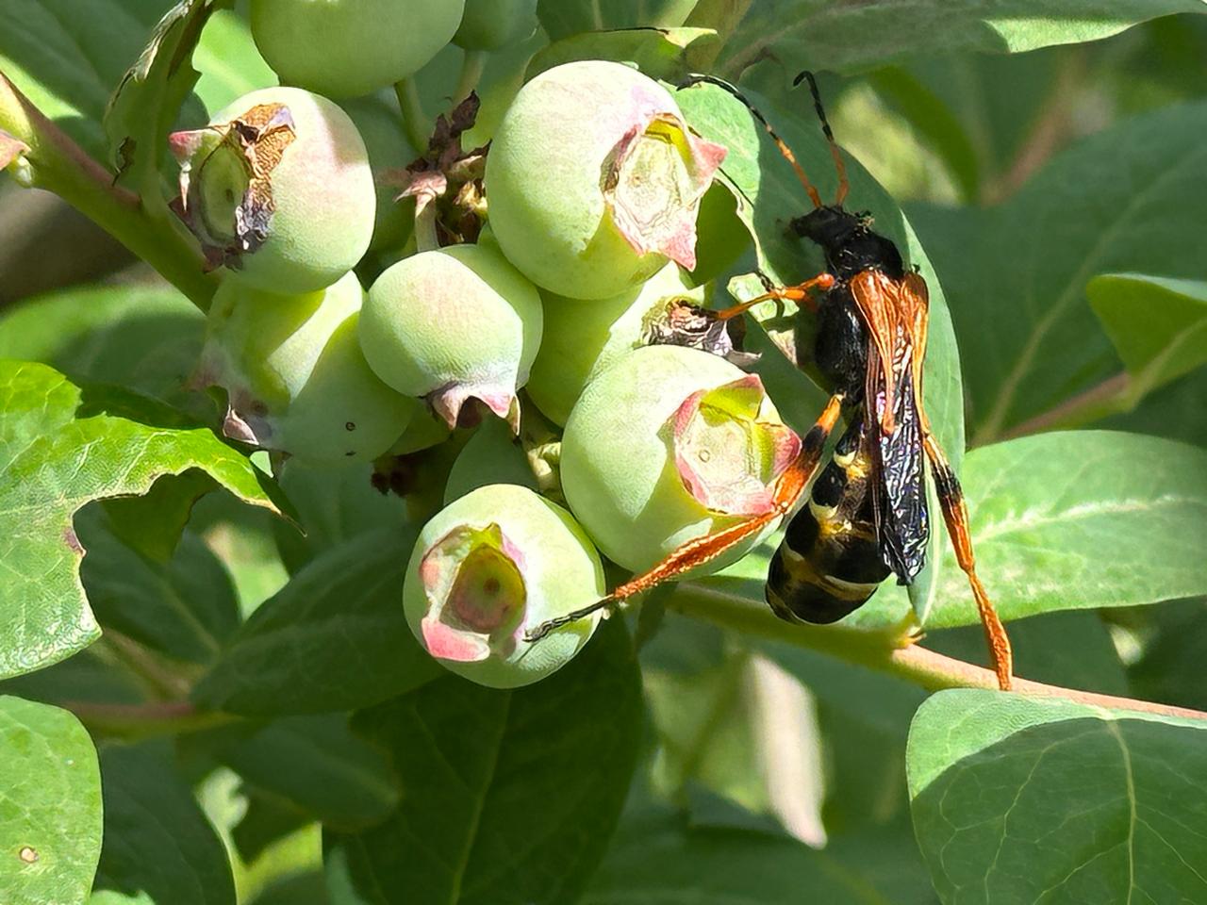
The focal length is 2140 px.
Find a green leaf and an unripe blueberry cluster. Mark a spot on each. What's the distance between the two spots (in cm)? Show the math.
Green leaf: pixel (806, 262), depth ≈ 12.7 cm
Unripe blueberry cluster: pixel (475, 314), depth ≈ 10.4 cm
Difference across the image ≈ 1.9 cm
Depth difference = 12.7 − 10.4 = 2.3 cm
Distance = √(difference across the image² + depth difference²) = √(1.9² + 2.3²) = 3.0 cm
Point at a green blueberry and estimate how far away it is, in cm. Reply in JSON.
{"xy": [596, 179], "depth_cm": 10.3}
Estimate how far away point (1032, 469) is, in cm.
14.3
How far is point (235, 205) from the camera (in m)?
0.105
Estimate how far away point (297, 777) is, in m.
0.157
